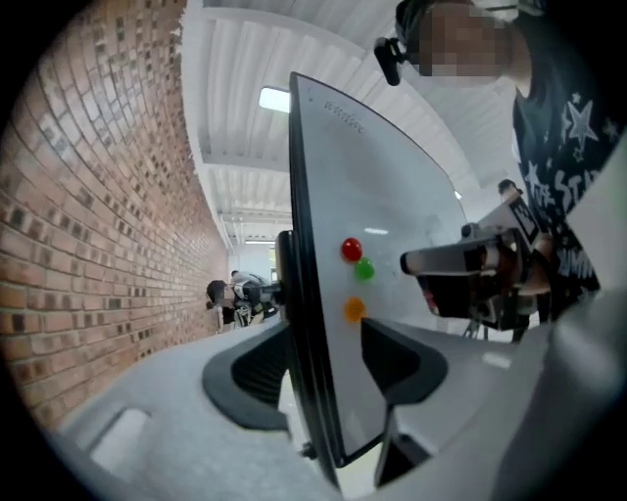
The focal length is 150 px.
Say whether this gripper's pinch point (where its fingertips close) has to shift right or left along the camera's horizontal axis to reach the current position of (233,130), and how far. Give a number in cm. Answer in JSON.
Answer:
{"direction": "left", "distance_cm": 104.6}

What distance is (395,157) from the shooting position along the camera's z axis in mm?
340

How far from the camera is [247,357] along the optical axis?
60 mm

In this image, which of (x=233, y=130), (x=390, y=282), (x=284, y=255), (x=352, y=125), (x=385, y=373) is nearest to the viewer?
(x=385, y=373)

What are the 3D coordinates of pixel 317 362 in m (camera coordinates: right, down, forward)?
(0.000, 0.101, 0.112)

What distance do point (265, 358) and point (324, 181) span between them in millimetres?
194

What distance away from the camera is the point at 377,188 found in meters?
0.239

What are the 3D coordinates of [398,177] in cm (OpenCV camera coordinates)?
(18.7, -16.7, 30.1)

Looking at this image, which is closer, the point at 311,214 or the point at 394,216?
the point at 311,214

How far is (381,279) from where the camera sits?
18.0cm

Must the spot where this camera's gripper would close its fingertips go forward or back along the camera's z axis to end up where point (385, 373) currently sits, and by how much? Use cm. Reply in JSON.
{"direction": "back", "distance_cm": 3.6}

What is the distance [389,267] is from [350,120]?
356 mm

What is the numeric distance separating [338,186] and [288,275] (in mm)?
139

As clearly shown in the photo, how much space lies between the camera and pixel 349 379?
0.428ft

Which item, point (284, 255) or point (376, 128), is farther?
point (376, 128)

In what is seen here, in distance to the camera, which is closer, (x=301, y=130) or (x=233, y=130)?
(x=301, y=130)

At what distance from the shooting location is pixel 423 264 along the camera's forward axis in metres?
0.120

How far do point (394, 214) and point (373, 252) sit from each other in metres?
0.105

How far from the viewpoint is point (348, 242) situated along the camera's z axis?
0.166 meters

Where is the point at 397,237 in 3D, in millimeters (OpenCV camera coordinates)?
(130, -19, 225)

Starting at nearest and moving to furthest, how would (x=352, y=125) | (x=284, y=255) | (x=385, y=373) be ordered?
(x=385, y=373) < (x=284, y=255) < (x=352, y=125)

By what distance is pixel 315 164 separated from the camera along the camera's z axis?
7.36 inches

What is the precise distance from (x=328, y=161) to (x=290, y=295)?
0.631ft

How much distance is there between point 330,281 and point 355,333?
62mm

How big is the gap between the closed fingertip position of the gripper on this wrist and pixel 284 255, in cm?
6.3

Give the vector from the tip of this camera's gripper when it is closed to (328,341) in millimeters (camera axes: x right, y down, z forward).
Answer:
(2, 34, 14)

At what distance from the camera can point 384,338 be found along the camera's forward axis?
0.078m
